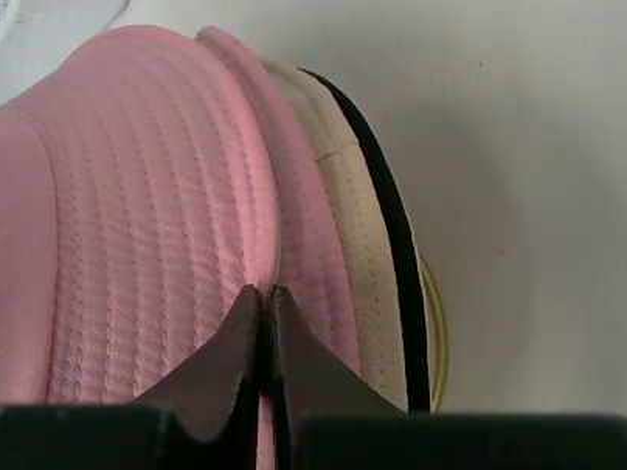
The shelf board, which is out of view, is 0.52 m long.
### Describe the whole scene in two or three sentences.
A close-up view shows several layered, curved fabric pieces that look like stacked cap brims, in pink, beige and black, resting against a plain pale surface. The dark jaws of a gripper reach in from the bottom and meet at the edge of the front pink piece.

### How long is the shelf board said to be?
The shelf board is said to be 0.52 m long.

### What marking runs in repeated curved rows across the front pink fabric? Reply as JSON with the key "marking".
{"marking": "stitching"}

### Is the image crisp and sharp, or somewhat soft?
Somewhat soft

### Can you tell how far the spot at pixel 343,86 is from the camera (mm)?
319mm

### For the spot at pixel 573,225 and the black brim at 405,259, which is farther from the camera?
the spot at pixel 573,225

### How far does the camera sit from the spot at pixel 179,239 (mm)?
155mm

